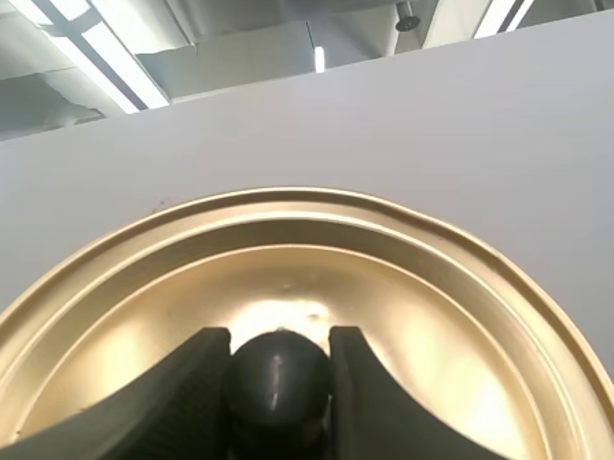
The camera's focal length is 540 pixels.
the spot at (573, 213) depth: 33.7 centimeters
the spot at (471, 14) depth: 283.9 centimeters
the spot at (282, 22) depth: 268.4 centimeters
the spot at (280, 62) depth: 312.7 centimeters
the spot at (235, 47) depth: 313.7 centimeters
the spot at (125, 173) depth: 40.7 centimeters
